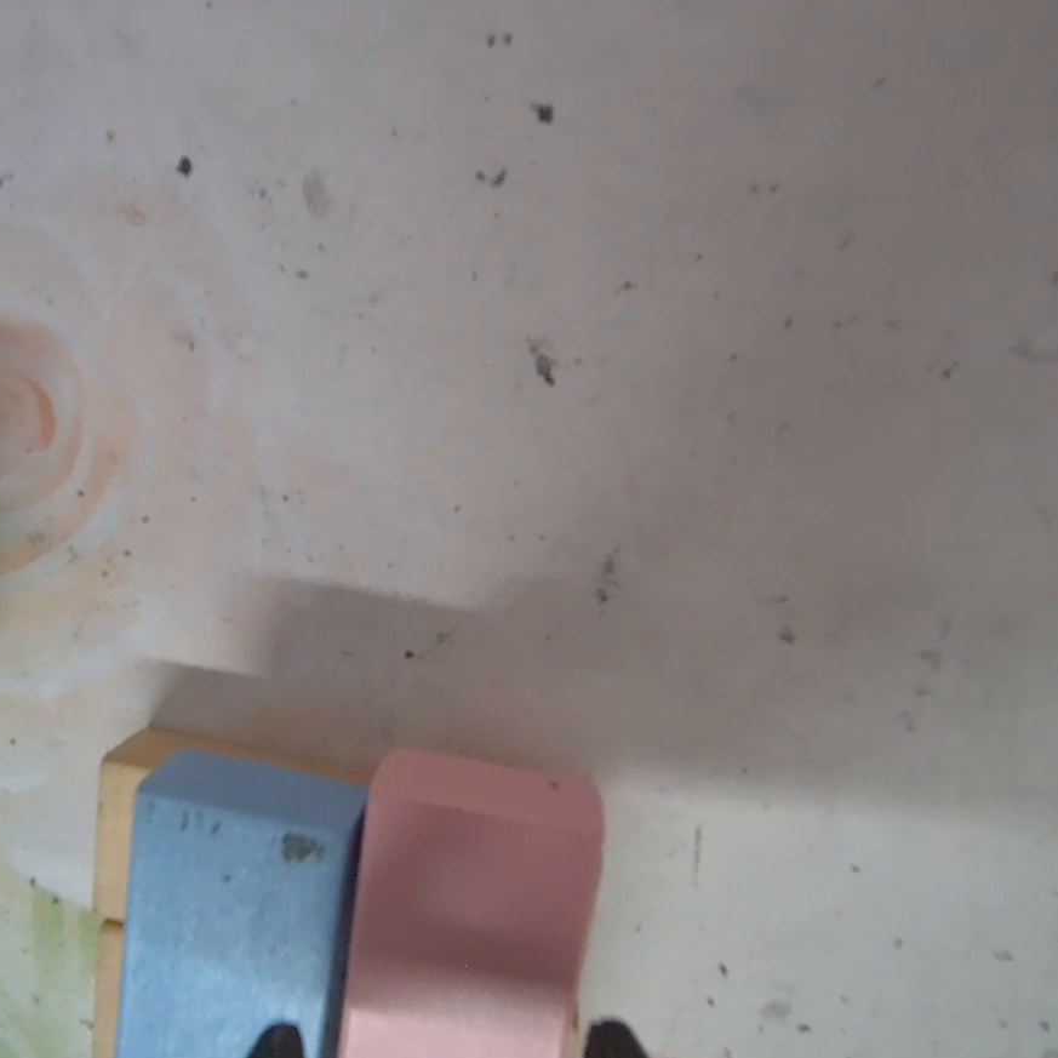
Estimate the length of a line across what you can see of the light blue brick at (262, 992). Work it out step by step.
Physical span ≈ 3.0 cm
Edge pixels: (122, 975), (340, 1002)
Span in the image = √((340 - 122)² + (1002 - 975)²) = 220 px
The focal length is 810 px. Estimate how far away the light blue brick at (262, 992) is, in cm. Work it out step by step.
Depth = focal length · physical span / span in the image = 810 · 3.0 / 220 = 11.0 cm
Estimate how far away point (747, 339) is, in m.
0.113
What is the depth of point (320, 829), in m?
0.102
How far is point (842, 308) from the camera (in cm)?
11.1
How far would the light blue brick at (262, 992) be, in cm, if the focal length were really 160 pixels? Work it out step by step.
Depth = focal length · physical span / span in the image = 160 · 3.0 / 220 = 2.2 cm
